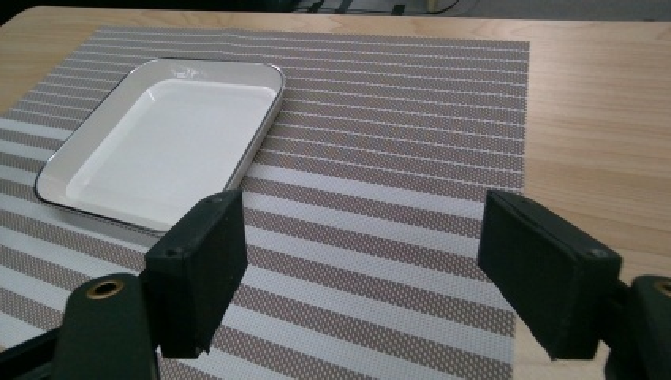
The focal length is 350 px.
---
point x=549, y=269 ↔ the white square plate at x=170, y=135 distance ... 0.268 m
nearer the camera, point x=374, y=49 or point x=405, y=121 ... Point x=405, y=121
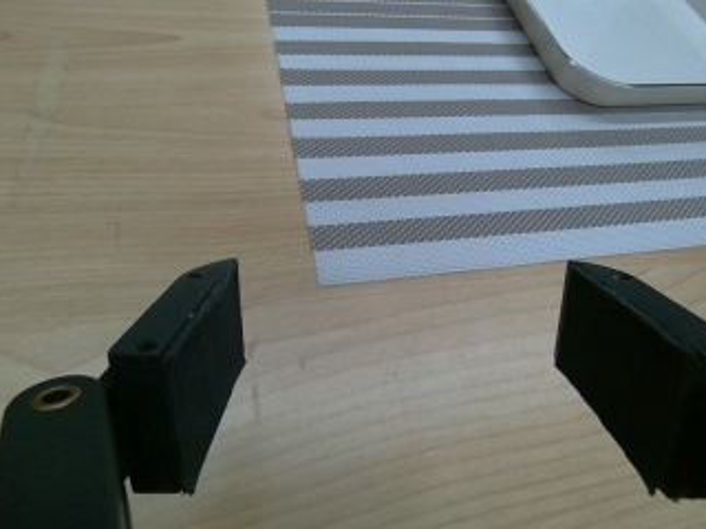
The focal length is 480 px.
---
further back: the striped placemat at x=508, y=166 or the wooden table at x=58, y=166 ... The striped placemat
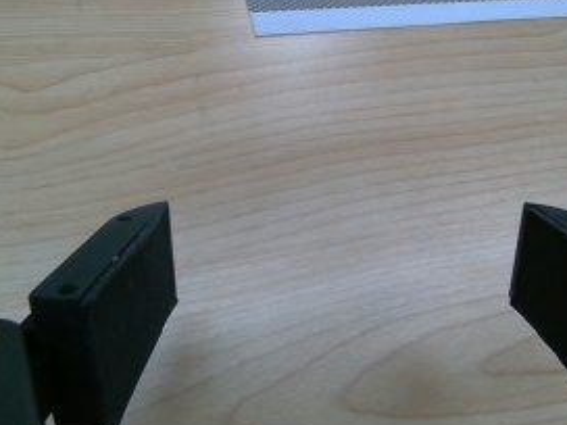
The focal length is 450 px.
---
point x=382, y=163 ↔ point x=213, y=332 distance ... 0.077 m
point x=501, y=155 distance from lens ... 0.157 m
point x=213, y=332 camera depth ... 0.121 m
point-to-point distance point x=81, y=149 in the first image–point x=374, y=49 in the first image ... 0.243 m
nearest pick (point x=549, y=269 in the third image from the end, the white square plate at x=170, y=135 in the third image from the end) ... Point x=549, y=269 in the third image from the end
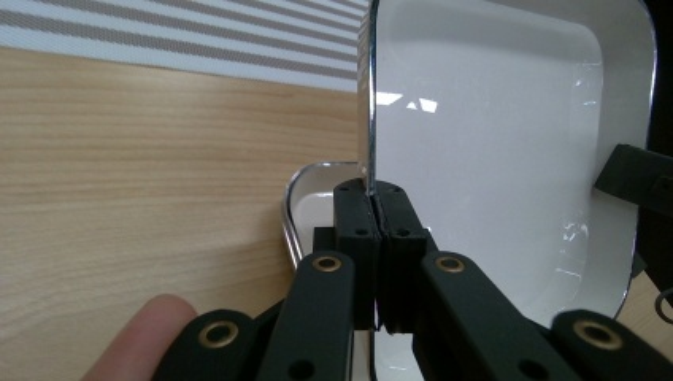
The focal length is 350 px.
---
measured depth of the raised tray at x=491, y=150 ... 0.163 m
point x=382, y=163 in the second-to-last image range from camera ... 0.152 m
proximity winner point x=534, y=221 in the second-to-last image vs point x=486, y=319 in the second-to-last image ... Point x=534, y=221 in the second-to-last image
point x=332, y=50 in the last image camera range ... 0.290 m
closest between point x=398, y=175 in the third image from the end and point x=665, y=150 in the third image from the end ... Point x=398, y=175 in the third image from the end
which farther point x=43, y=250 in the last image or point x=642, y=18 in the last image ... Point x=642, y=18 in the last image
